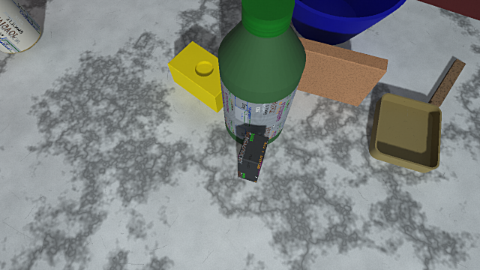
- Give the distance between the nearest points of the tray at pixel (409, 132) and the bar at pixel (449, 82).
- 0.011 m
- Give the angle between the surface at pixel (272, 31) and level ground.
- 90°
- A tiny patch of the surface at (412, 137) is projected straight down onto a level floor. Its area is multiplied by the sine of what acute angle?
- 90°
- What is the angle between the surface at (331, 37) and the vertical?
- 25°
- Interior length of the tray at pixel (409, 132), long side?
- 0.070 m
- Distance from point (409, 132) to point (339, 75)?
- 0.102 m
